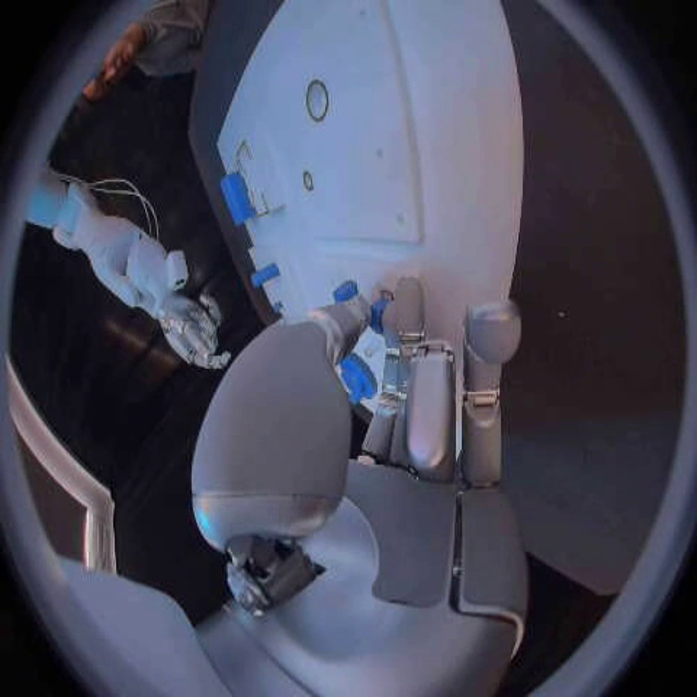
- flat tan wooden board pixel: no flat tan wooden board in view
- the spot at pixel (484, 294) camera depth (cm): 9
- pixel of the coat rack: can't see any coat rack
